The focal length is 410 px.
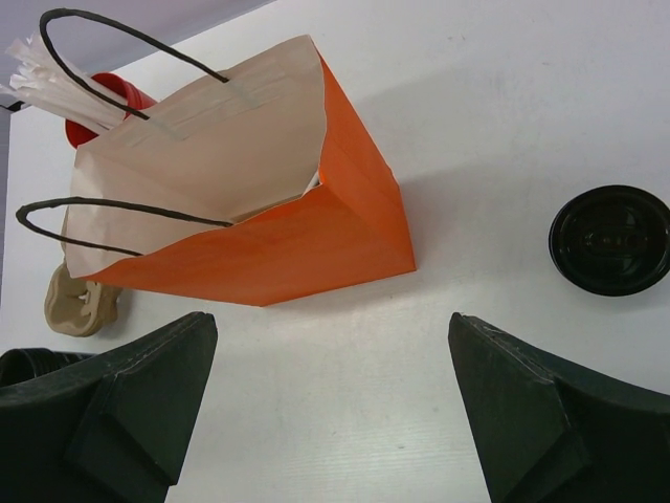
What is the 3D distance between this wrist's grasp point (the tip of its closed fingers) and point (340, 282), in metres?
0.323

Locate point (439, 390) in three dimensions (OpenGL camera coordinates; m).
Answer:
(0.116, -0.153, -0.449)

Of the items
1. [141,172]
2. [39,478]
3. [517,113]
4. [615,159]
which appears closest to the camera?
[39,478]

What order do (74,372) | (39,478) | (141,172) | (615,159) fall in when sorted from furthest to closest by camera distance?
(615,159)
(141,172)
(74,372)
(39,478)

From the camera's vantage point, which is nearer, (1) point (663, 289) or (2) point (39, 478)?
(2) point (39, 478)

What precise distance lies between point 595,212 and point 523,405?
0.319 meters

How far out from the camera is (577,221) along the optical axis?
1.145 ft

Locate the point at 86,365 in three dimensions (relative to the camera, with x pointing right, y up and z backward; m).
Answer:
(-0.054, -0.025, -0.090)

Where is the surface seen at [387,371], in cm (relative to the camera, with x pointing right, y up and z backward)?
(6.3, -13.9, -47.2)

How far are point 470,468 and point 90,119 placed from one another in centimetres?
61.1

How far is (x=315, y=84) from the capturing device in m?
0.314

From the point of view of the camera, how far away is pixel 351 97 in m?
0.556

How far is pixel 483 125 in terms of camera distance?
48.6 cm

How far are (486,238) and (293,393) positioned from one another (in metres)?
0.294

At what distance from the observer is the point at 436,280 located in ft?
1.550

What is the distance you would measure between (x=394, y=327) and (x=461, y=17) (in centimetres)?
39.9

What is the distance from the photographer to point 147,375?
95mm

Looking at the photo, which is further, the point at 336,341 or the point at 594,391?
the point at 336,341

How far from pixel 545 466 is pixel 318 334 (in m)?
0.439

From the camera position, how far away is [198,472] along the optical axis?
21.01 inches

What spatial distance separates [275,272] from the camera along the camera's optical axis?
37.8 centimetres

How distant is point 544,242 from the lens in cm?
43.9

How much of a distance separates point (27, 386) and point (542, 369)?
4.05 inches

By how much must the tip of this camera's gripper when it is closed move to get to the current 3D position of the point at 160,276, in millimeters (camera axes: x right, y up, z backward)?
(-133, -2, -176)

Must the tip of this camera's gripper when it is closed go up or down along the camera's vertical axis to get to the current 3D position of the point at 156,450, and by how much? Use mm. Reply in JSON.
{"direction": "down", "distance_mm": 30}

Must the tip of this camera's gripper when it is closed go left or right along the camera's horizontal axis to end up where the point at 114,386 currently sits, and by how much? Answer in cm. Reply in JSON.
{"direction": "left", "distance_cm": 4.0}

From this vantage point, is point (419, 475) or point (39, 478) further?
point (419, 475)
